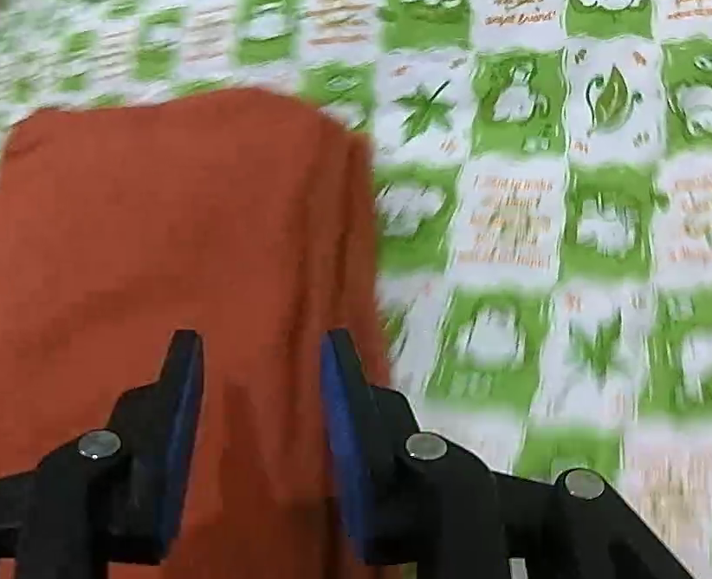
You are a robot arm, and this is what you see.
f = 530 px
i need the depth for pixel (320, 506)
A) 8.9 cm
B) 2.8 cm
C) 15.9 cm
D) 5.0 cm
C

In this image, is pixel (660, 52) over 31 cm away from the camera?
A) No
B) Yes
A

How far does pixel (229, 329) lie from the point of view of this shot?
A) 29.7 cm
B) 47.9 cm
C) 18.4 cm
C

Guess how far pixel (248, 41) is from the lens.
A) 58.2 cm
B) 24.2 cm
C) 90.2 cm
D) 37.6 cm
B

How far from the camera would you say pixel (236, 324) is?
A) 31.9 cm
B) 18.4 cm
B

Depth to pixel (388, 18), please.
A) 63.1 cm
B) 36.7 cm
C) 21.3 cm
C

